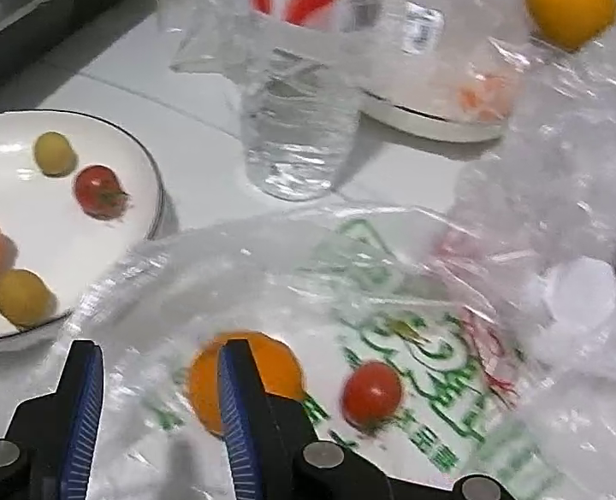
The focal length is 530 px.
please estimate depth for the point at (269, 221)
(A) 20 inches
(B) 9 inches
Answer:
(B)
Measured from the camera, is the point at (305, 342) farther than the point at (180, 201)?
(A) Yes
(B) No
Answer:
(B)
Farther one, the point at (259, 109) or the point at (83, 408)?
(A) the point at (259, 109)
(B) the point at (83, 408)
Answer:
(A)
Compute the depth of the point at (327, 324) in camera coordinates.
(A) 10 inches
(B) 7 inches
Answer:
(A)
Estimate depth: the point at (516, 284).
(A) 18 inches
(B) 4 inches
(C) 9 inches
(D) 2 inches
Answer:
(C)
How long would a straight line from the point at (180, 201) to the point at (269, 221) be?
(A) 2 inches
(B) 3 inches
Answer:
(B)
